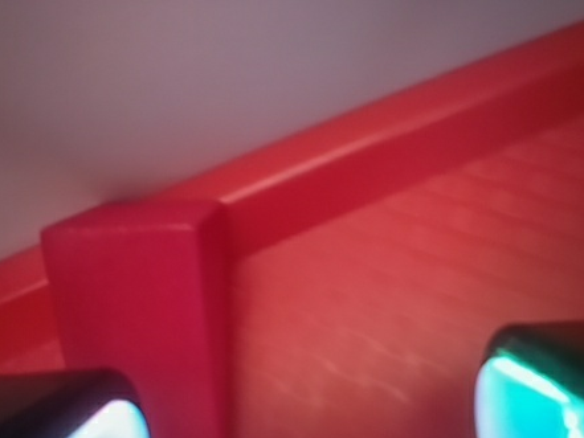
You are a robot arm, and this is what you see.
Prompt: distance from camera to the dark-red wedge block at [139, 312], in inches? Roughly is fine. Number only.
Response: 4

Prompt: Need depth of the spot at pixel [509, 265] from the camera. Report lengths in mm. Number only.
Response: 101

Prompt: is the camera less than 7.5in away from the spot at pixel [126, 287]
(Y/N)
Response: Y

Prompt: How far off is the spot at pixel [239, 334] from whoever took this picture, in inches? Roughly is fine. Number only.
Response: 4

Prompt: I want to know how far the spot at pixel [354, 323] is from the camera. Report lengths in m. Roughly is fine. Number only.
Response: 0.10

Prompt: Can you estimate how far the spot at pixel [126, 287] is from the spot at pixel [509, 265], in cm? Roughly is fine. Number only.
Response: 9

